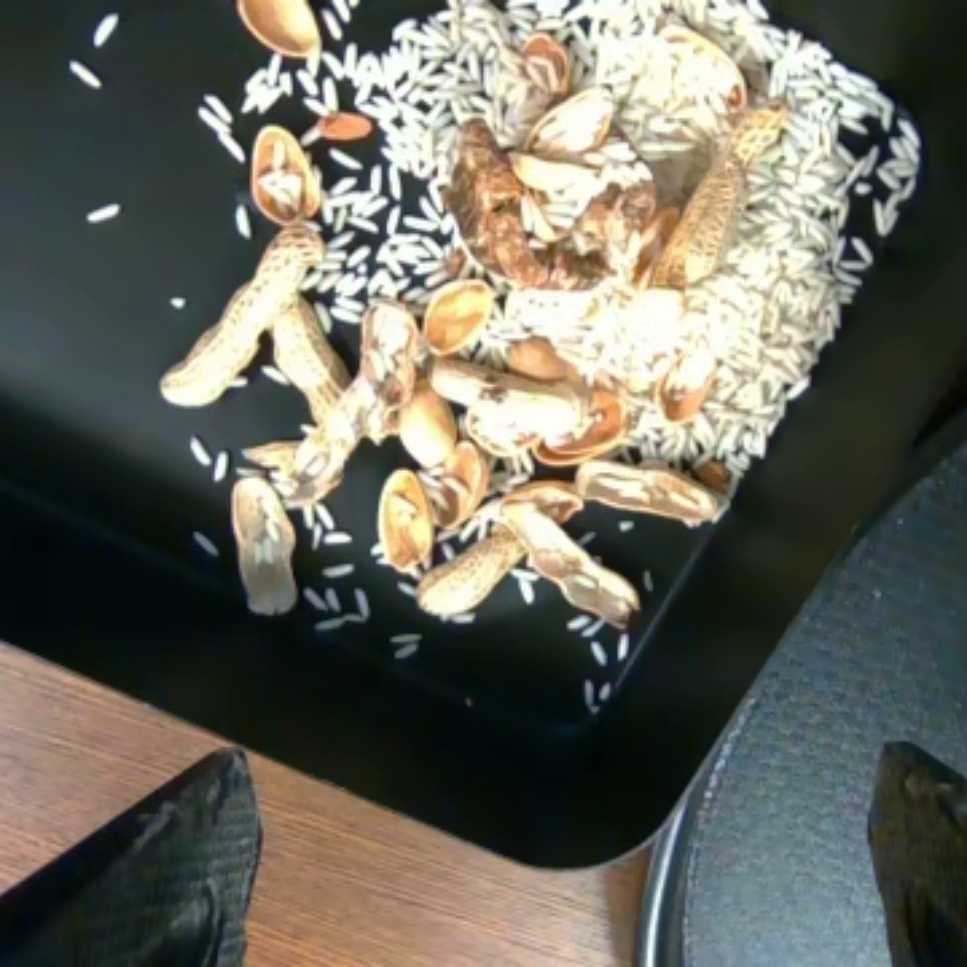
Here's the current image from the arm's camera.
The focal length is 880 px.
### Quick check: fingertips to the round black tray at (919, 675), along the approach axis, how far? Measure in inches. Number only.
4.3

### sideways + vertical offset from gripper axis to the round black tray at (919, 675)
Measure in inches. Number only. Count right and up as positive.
3.5, -2.7

